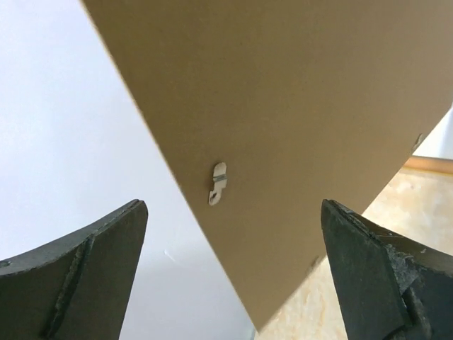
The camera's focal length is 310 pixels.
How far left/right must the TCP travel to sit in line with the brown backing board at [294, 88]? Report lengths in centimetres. Right 3.2 centimetres
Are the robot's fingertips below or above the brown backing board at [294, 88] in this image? Below
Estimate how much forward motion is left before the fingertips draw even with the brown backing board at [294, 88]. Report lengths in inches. About 2.2 inches
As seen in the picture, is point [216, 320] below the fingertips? Yes
